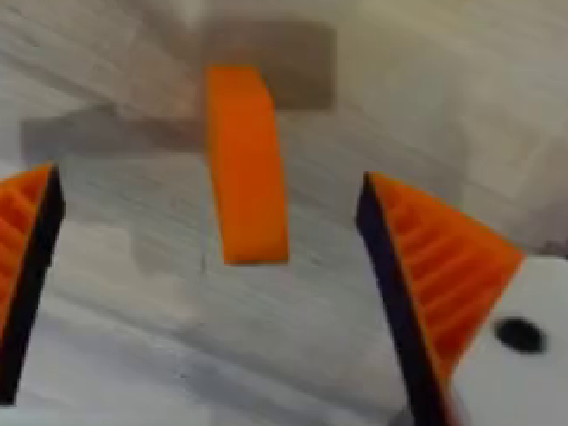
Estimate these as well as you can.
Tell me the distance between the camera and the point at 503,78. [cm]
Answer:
28.4 cm.
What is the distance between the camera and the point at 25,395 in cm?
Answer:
30.6 cm.
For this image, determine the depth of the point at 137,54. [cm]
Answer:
24.8 cm.
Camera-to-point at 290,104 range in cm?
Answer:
27.0 cm.
